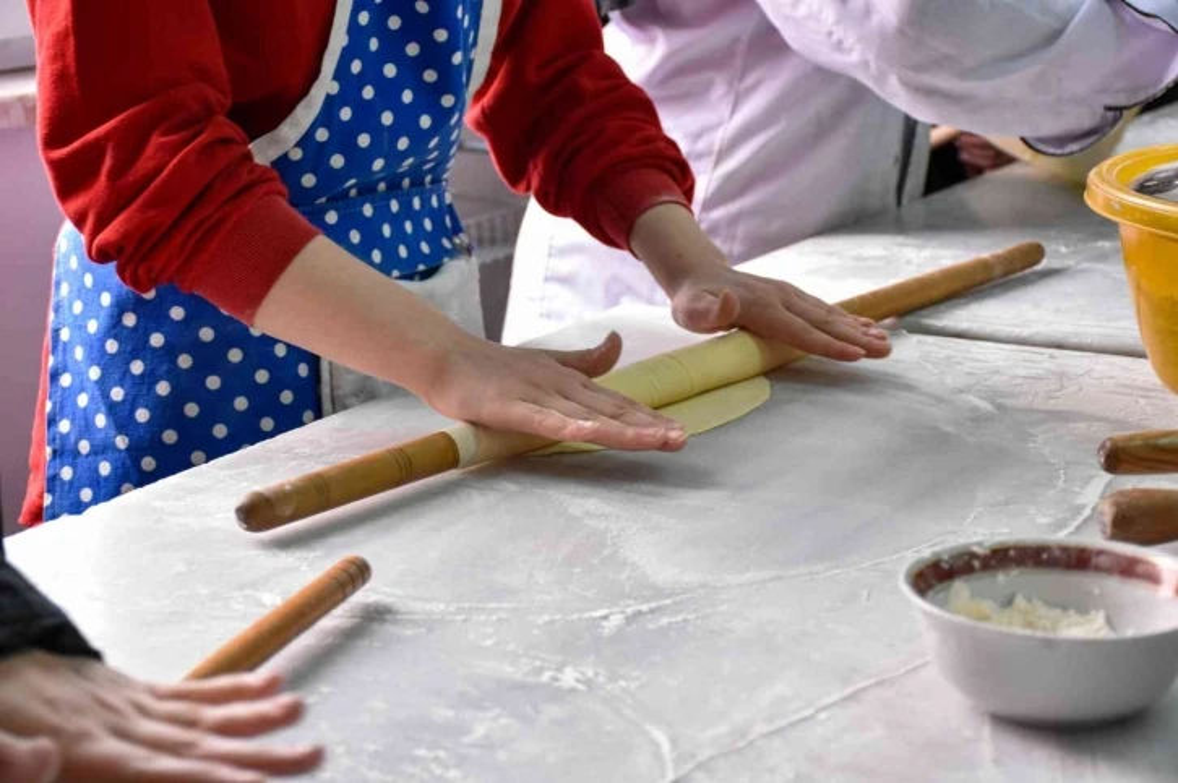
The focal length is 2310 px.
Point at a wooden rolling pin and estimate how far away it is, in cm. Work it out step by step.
Position in the image: (627, 380)
Edges: (237, 516), (1042, 250)
Size in pixels = sqrt((1042 - 237)**2 + (516 - 250)**2) = 848 px
Real size ~ 55.0 cm
Distance = focal length * real size / size in pixels = 2310 * 55.0 / 848 = 149.8 cm
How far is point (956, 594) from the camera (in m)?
1.125
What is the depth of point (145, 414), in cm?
157.1
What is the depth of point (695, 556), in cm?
128.4
